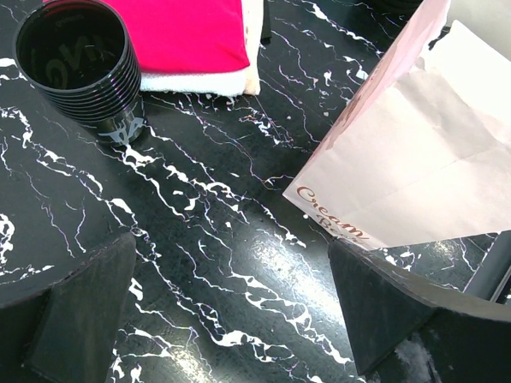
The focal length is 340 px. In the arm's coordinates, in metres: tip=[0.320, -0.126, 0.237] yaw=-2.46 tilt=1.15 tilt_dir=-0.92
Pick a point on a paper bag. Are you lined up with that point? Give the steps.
Paper bag: pixel (411, 167)
Where the gripper would land if lowered straight down: (221, 277)
Gap right in the picture ≈ 0.111 m
Gap up in the picture ≈ 0.056 m
Picture right, in the arm's axes = (cos(yaw), sin(yaw)) = (cos(-2.46), sin(-2.46)) = (-0.777, -0.630)
Picture up, in the arm's axes = (-sin(yaw), cos(yaw)) = (0.630, -0.777)
Move = gap right × picture right + gap up × picture up = 0.111 × (-0.777, -0.630) + 0.056 × (0.630, -0.777) = (-0.051, -0.113) m
New position = tip + move = (0.320, -0.126) + (-0.051, -0.113) = (0.269, -0.239) m
Distance to move = √((-0.051)² + (-0.113)²) = 0.124 m
Lined up (within 0.02 m)? 0.124 ≥ 0.02, so no
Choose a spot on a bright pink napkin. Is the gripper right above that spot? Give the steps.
Bright pink napkin: pixel (182, 32)
Where the gripper would land if lowered straight down: (221, 277)
Gap right in the picture ≈ -0.051 m
Gap up in the picture ≈ 0.261 m
Picture right, in the arm's axes = (cos(yaw), sin(yaw)) = (cos(-2.46), sin(-2.46)) = (-0.777, -0.630)
Picture up, in the arm's axes = (-sin(yaw), cos(yaw)) = (0.630, -0.777)
Move = gap right × picture right + gap up × picture up = -0.051 × (-0.777, -0.630) + 0.261 × (0.630, -0.777) = (0.204, -0.171) m
New position = tip + move = (0.320, -0.126) + (0.204, -0.171) = (0.524, -0.297) m
Distance to move = √(0.204² + (-0.171)²) = 0.266 m
Lined up (within 0.02 m)? 0.266 ≥ 0.02, so no
